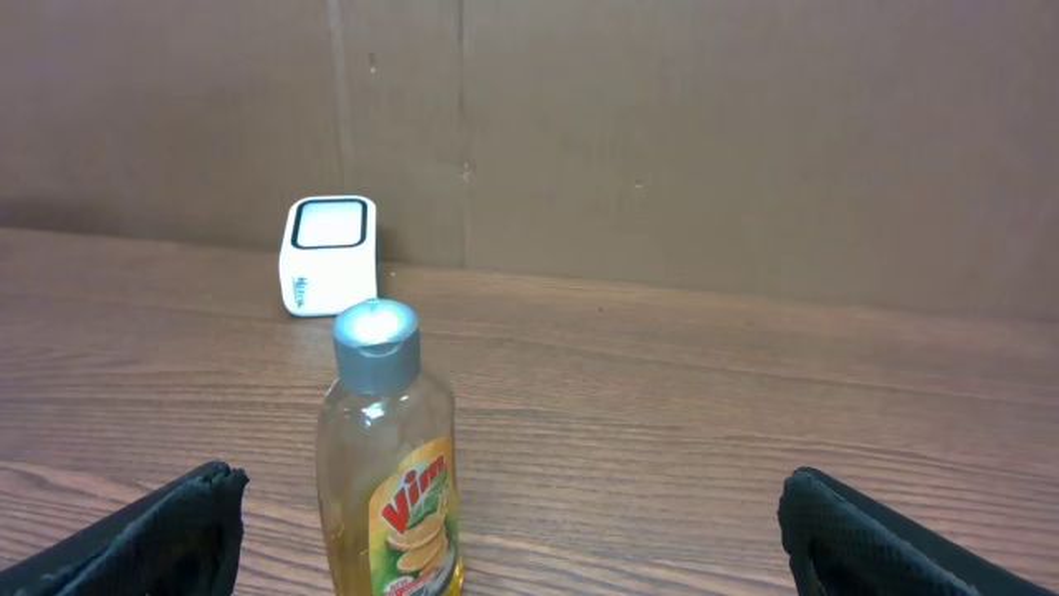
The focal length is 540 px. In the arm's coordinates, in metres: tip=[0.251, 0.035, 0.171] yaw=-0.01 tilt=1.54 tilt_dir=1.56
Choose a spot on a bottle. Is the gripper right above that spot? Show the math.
Bottle: pixel (384, 429)
Where the gripper would land: below the image
Error right in the image ~ -0.051 m
Error up in the image ~ 0.084 m
Image right, in the arm's axes = (cos(yaw), sin(yaw)) = (cos(-0.01), sin(-0.01)) = (1.000, -0.010)
Image up, in the arm's axes = (-sin(yaw), cos(yaw)) = (0.010, 1.000)
Move = error right * image right + error up * image up = -0.051 * (1.000, -0.010) + 0.084 * (0.010, 1.000) = (-0.050, 0.085) m
New position = tip + move = (0.251, 0.035) + (-0.050, 0.085) = (0.201, 0.120) m
Length of the move = sqrt((-0.050)**2 + 0.085**2) = 0.099 m
Lined up (within 0.02 m)? 0.099 >= 0.02, so no
